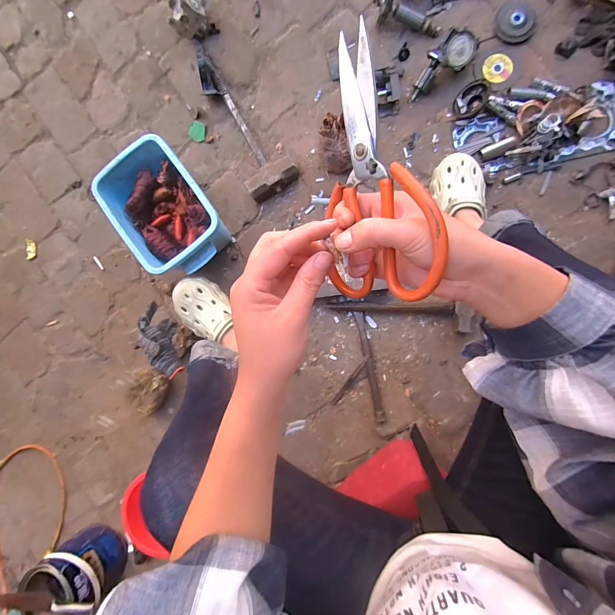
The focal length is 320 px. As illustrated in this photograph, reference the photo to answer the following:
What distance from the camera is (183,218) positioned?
27.72 inches

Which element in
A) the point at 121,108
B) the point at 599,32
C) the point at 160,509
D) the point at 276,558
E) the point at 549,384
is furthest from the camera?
the point at 121,108

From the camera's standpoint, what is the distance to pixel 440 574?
10.10 inches

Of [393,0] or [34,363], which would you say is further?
[34,363]

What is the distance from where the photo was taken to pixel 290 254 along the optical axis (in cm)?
23.1

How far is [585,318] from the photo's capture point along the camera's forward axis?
0.23 meters

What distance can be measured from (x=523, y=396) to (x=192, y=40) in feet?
3.27

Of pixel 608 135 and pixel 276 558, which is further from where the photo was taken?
pixel 608 135

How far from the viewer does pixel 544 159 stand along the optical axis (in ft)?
2.21

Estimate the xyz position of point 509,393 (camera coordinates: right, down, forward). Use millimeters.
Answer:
(173, 74, 271)

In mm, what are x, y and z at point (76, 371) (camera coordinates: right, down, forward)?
(-612, 170, 839)

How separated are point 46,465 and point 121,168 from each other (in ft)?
2.77

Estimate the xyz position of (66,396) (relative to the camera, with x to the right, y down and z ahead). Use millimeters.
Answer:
(-653, 243, 859)

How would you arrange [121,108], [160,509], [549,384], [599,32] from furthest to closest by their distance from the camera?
1. [121,108]
2. [599,32]
3. [160,509]
4. [549,384]

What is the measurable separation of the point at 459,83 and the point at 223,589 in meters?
0.94

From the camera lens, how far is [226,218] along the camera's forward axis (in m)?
0.80

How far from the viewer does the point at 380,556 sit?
1.421 feet

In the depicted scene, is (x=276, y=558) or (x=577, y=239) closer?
(x=276, y=558)

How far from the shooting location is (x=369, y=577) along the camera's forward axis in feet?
1.33

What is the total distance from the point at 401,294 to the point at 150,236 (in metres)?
0.64

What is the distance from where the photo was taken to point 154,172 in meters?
0.70

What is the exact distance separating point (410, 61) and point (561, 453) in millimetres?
819

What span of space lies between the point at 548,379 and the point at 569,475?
0.348 ft
